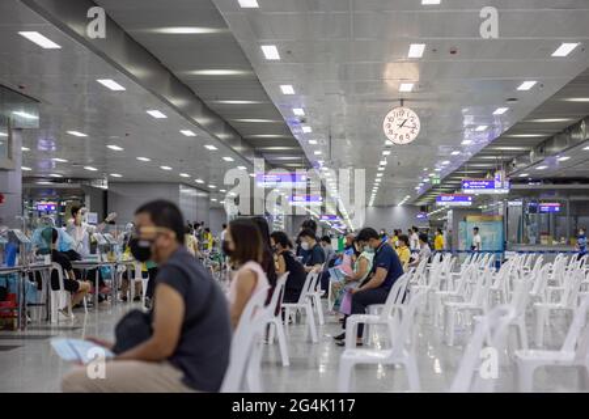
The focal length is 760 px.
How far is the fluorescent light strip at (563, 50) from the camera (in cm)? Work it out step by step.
Edges: (551, 56), (579, 43)
Real size ~ 39.9 cm
Size in the image = sqrt((579 - 551)**2 + (56 - 43)**2) = 31 px
Depth = focal length * real size / size in the image = 760 * 39.9 / 31 = 978.2 cm
